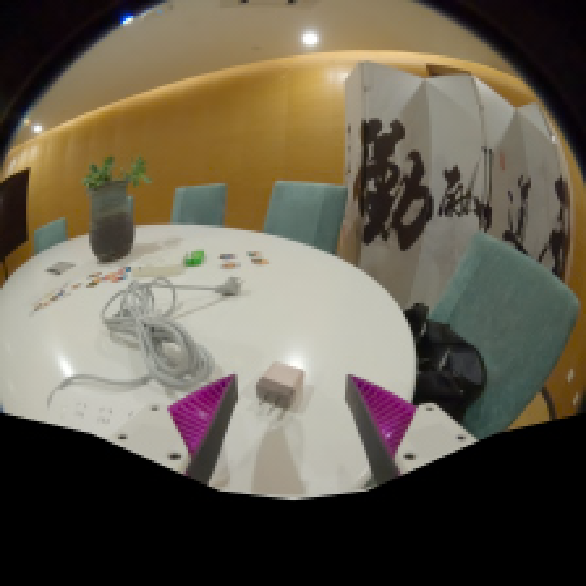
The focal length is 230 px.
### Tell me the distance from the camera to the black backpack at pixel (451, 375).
334 millimeters.

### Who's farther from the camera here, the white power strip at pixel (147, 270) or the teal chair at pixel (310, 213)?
The teal chair.

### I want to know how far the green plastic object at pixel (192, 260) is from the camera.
578 millimeters.

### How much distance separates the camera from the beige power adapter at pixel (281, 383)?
223 millimeters.

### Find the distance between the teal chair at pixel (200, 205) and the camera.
1485 millimeters.

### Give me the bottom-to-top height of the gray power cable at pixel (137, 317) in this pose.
73 millimeters.

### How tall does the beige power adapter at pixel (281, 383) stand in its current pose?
29 millimeters.

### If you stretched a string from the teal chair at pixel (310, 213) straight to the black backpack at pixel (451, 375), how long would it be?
1009 millimeters.

